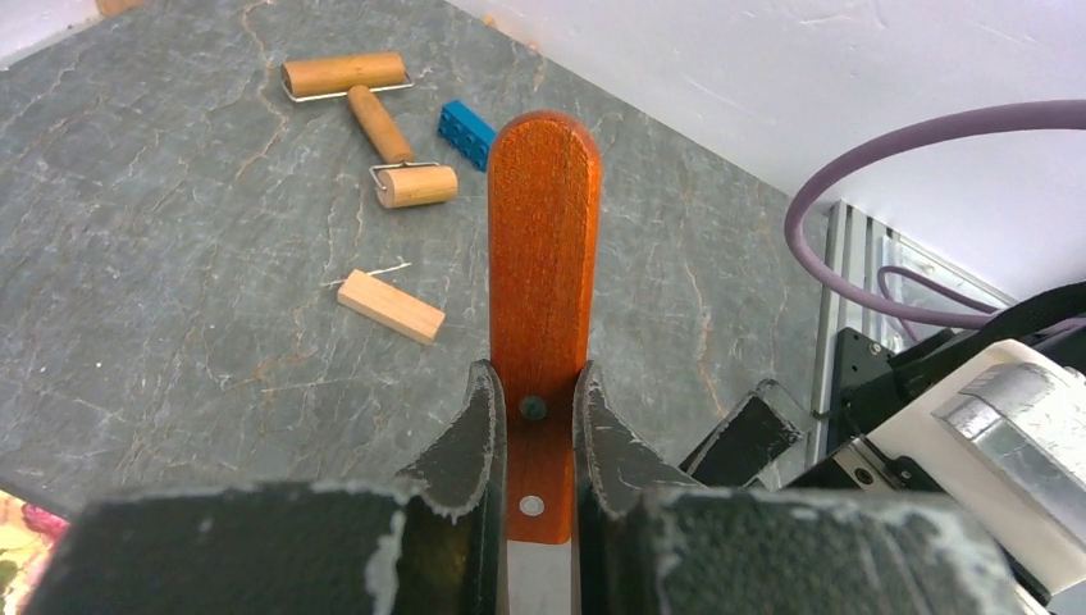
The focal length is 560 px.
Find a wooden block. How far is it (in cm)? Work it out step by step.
Pixel: (372, 297)
Opposite edges: (344, 284), (437, 329)
Span in the image = sqrt((437 - 344)^2 + (329 - 284)^2) = 103 px
True span ≈ 7.4 cm
Distance from the camera = focal length * true span / span in the image = 560 * 7.4 / 103 = 40.2 cm
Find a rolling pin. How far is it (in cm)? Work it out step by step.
Pixel: (314, 77)
Opposite edges: (283, 83), (404, 67)
Span in the image = sqrt((404 - 283)^2 + (83 - 67)^2) = 122 px
True span ≈ 10.6 cm
Distance from the camera = focal length * true span / span in the image = 560 * 10.6 / 122 = 48.7 cm
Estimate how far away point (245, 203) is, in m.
0.419
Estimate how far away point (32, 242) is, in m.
0.354
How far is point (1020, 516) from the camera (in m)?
0.142
